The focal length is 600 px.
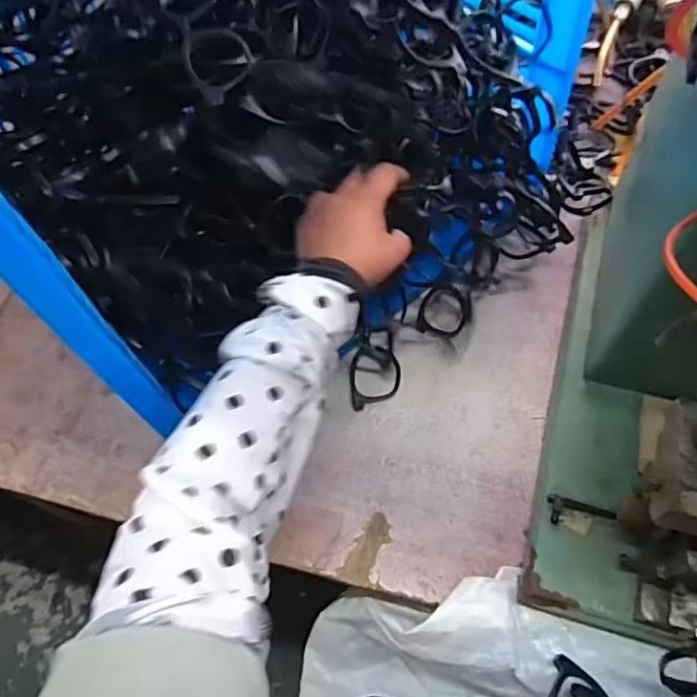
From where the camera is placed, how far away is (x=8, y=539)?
1.27 meters

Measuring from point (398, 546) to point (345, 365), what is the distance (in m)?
0.18

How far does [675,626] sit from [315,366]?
0.30 meters

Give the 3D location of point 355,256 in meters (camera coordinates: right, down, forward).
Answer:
(0.005, -0.069, 0.451)

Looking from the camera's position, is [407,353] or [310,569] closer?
[310,569]

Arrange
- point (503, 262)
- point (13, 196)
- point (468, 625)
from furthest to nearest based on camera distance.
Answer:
point (503, 262) → point (13, 196) → point (468, 625)

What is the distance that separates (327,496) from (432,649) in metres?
0.15

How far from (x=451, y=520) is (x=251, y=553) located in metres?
0.24

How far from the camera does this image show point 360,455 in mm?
539

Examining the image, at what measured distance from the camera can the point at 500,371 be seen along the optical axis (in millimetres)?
580

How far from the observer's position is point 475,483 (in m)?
0.52

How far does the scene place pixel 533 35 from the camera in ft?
1.71

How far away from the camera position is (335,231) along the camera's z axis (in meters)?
0.47

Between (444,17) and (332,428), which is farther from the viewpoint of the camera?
(332,428)

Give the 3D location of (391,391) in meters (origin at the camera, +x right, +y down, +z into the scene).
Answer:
(0.042, 0.041, 0.569)

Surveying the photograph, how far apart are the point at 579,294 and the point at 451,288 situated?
0.409 ft

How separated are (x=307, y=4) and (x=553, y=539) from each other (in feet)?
1.52

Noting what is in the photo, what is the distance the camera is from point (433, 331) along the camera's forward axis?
0.59 meters

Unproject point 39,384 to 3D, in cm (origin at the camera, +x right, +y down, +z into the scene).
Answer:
(-30.4, 3.6, 59.8)

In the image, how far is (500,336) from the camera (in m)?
0.59

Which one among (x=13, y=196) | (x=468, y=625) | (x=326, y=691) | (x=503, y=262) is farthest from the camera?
(x=503, y=262)

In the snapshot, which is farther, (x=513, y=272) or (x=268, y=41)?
(x=513, y=272)

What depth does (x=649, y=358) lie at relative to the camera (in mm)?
494
